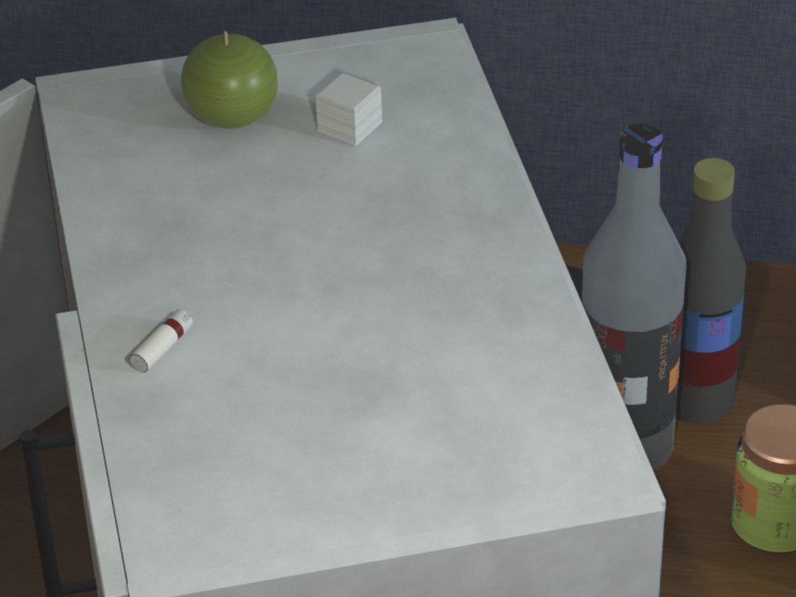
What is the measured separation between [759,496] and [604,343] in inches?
6.28

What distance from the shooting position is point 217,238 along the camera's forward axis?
1640 millimetres

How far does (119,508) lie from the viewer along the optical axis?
1.449 metres

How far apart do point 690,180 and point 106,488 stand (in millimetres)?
1123

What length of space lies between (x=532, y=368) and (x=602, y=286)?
268mm

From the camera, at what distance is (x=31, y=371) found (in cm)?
192.0

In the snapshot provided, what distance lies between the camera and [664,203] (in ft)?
8.139

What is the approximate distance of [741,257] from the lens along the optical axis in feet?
6.124

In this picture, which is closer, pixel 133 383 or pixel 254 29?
pixel 133 383

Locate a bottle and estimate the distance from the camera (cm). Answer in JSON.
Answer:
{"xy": [639, 293], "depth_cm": 178.0}

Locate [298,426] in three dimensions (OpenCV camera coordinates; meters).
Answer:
(-0.061, 0.079, 1.499)

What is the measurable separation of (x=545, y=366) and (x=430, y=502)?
0.139m

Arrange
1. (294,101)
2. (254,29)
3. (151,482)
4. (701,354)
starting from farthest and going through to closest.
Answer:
(254,29) → (701,354) → (294,101) → (151,482)

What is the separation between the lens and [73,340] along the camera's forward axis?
5.132 ft

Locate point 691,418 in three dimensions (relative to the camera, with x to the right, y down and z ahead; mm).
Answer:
(233, 95, 1942)

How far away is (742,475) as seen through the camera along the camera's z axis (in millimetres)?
1805

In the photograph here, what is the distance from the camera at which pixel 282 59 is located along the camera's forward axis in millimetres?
1797

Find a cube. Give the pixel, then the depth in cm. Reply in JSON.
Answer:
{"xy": [349, 109], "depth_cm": 169.4}

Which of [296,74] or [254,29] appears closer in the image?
[296,74]
